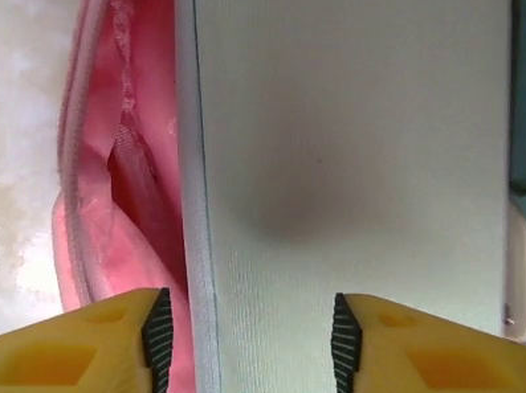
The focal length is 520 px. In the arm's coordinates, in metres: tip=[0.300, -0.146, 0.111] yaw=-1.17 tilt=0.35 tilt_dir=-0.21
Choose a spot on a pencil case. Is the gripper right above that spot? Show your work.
Pencil case: pixel (345, 70)
Where the gripper would land: (231, 261)
Gap right in the picture: about 0.026 m
Gap up in the picture: about 0.042 m
Picture right, in the arm's axes = (cos(yaw), sin(yaw)) = (cos(-1.17), sin(-1.17)) = (0.390, -0.921)
Picture up, in the arm's axes = (-sin(yaw), cos(yaw)) = (0.921, 0.390)
Move = gap right * picture right + gap up * picture up = 0.026 * (0.390, -0.921) + 0.042 * (0.921, 0.390) = (0.049, -0.008) m
Goal = tip + move = (0.300, -0.146) + (0.049, -0.008) = (0.349, -0.154) m
Distance to move = sqrt(0.049^2 + (-0.008)^2) = 0.050 m
Lined up (within 0.02 m)? 0.050 >= 0.02, so no
